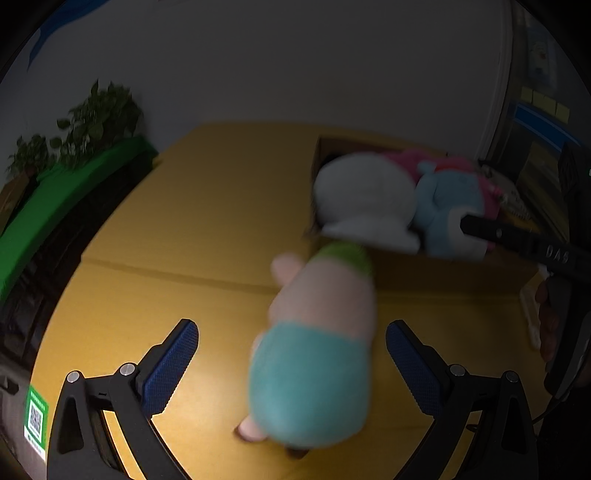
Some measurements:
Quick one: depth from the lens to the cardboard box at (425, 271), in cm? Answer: 24.8 cm
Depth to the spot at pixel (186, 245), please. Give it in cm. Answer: 33.5 cm
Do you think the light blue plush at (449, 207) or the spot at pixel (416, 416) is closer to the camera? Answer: The spot at pixel (416, 416)
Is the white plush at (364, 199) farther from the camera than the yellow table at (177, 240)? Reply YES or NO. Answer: NO
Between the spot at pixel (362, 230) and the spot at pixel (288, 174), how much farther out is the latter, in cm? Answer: 24.5 cm
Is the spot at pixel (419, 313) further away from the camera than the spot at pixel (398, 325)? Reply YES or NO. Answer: YES
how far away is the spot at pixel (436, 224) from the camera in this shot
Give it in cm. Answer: 26.3 cm
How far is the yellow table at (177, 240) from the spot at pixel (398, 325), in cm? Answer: 34.5 cm
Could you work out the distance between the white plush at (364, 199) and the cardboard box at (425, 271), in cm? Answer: 11.9 cm
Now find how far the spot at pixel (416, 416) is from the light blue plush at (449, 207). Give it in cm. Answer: 27.4 cm
